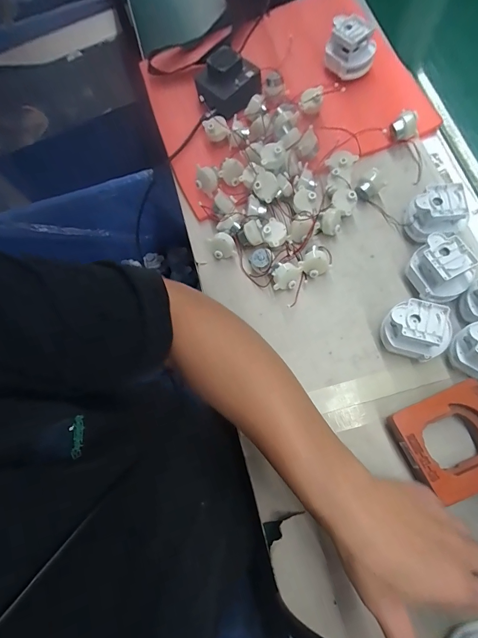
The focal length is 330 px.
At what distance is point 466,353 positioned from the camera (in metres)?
0.353

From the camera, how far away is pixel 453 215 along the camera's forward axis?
0.397 meters

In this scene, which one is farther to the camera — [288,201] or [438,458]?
[288,201]

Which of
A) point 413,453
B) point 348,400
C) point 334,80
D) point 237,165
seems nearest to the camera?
point 413,453

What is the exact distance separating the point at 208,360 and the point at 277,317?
6.74 inches

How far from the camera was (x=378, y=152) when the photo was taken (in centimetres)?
50.3

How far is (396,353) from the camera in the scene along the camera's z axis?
38.1 centimetres

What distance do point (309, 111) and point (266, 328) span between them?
0.325 meters

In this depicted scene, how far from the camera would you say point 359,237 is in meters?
0.456

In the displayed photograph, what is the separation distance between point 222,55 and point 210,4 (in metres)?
0.502

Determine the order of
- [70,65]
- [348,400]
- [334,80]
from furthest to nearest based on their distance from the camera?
1. [70,65]
2. [334,80]
3. [348,400]

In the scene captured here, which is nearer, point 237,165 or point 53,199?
point 237,165

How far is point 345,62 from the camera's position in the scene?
1.733ft

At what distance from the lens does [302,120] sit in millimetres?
514

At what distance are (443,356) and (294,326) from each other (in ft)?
0.585

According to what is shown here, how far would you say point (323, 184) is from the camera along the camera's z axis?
47.9 cm

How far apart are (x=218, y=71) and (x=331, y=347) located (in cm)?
44.0

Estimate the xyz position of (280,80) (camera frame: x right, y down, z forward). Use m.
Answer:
(0.064, -0.345, 0.533)

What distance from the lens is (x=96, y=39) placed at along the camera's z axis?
1.087m

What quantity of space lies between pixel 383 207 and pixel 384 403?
0.886ft

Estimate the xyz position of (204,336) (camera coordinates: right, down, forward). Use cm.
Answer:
(-2.8, 1.7, 27.1)

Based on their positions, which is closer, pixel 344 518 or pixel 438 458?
pixel 344 518

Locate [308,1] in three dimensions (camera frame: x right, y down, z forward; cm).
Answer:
(11.7, -51.6, 61.5)
